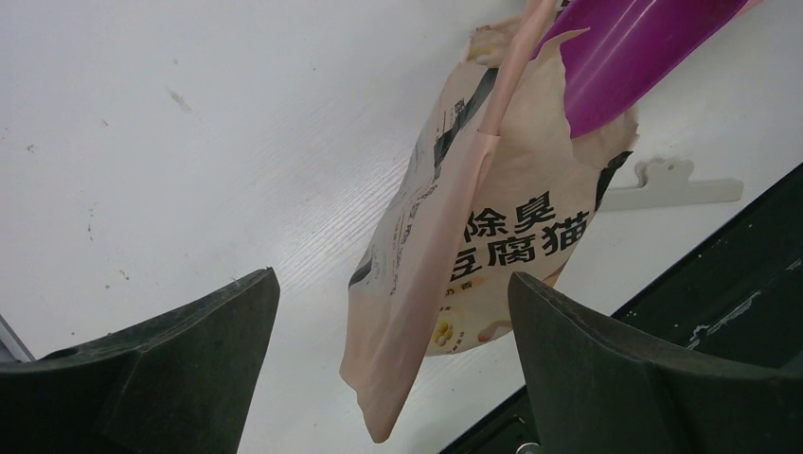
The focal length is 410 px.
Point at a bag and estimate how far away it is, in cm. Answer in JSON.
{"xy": [517, 180], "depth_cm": 18.1}
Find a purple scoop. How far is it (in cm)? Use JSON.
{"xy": [642, 35], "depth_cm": 18.9}
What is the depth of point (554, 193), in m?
0.20
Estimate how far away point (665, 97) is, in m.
0.40
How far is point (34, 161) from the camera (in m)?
0.40
